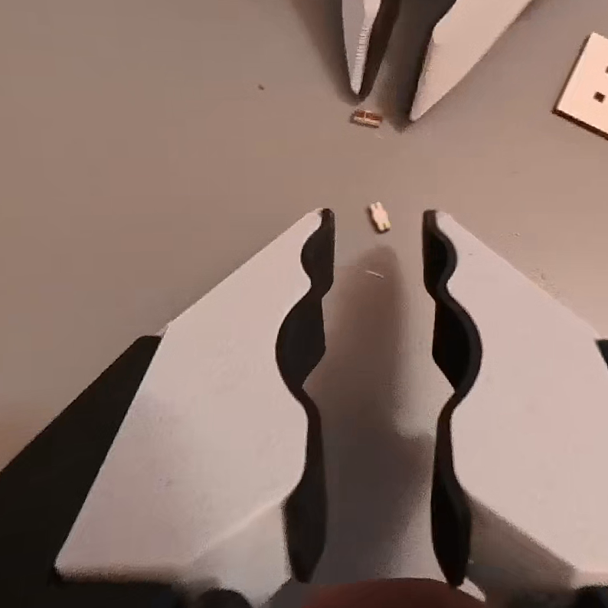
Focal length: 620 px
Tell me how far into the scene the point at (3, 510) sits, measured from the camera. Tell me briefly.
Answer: The camera sees the point at (3, 510) at a depth of 7 cm.
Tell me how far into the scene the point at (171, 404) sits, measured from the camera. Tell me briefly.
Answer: The camera sees the point at (171, 404) at a depth of 9 cm.
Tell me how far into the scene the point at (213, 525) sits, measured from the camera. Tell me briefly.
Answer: The camera sees the point at (213, 525) at a depth of 7 cm.
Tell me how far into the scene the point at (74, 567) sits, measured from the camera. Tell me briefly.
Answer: The camera sees the point at (74, 567) at a depth of 7 cm.
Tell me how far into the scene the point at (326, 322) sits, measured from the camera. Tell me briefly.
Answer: The camera sees the point at (326, 322) at a depth of 17 cm.
